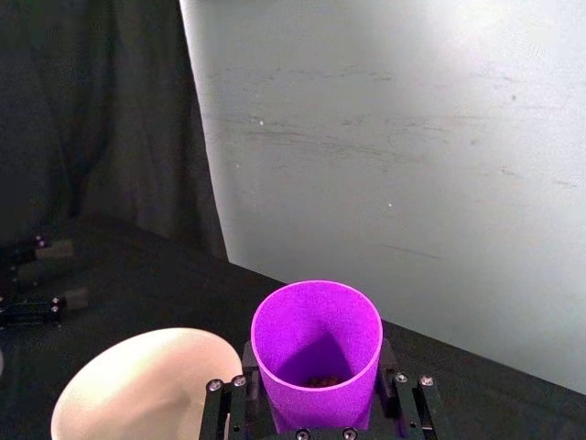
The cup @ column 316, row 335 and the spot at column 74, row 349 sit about 40cm from each other.
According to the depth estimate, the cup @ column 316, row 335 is 17cm from the camera.
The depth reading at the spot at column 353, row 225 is 78cm.
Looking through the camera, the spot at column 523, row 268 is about 61cm away.
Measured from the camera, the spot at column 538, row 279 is 61cm away.
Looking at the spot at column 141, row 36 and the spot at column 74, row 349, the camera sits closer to the spot at column 74, row 349.
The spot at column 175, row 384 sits 33cm from the camera.
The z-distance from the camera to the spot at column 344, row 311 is 16cm.
